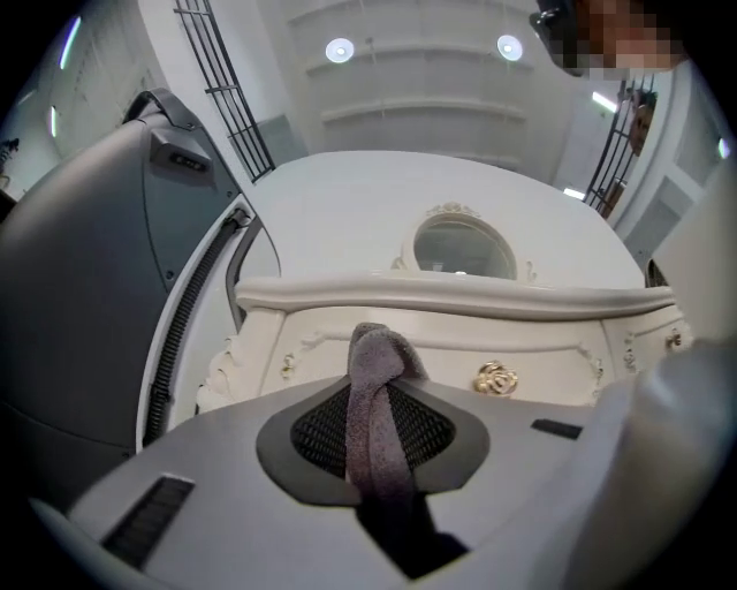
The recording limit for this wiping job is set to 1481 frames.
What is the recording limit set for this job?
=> 1481 frames.
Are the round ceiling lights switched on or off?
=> Switched on.
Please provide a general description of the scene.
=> A wide-angle view shows an ornate cream-coloured piece of furniture against a white surface, with an oval framed mirror above its top edge. In the foreground, a greyish-purple cloth hangs over a grey device, and a dark grey machine body stands on the left. Bright round lights are visible on the ceiling, and part of a pixelated area appears at the upper right.
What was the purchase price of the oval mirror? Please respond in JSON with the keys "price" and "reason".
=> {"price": null, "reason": "The price of the mirror cannot be determined from the photo."}
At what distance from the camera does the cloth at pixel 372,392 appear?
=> about 3 inches
